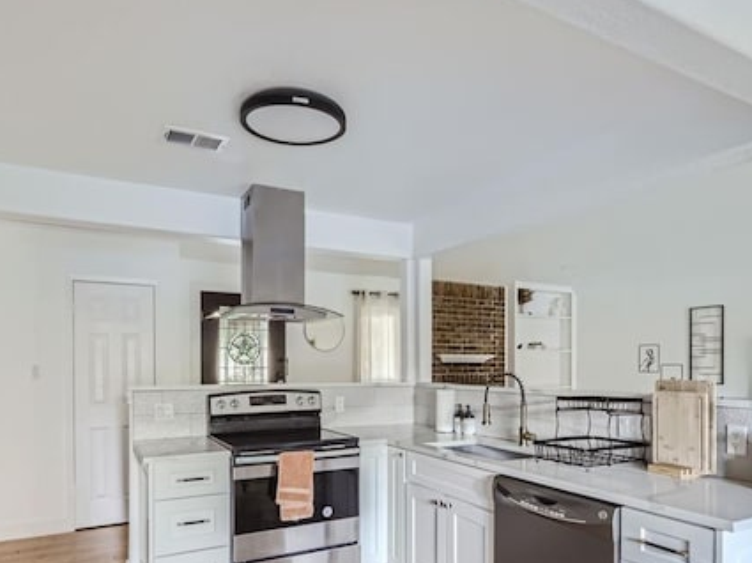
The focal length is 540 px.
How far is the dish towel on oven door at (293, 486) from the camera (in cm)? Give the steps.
Edge pixels: (296, 450), (294, 521)
True span: about 37.9 cm
Span in pixels = sqrt((296 - 294)^2 + (521 - 450)^2) = 71 px
Distance = focal length * true span / span in pixels = 540 * 37.9 / 71 = 288.3 cm
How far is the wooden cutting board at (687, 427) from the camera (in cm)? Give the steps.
Edge pixels: (683, 379), (683, 474)
True span: about 38.1 cm
Span in pixels = 474 - 379 = 95 px
Distance = focal length * true span / span in pixels = 540 * 38.1 / 95 = 216.6 cm
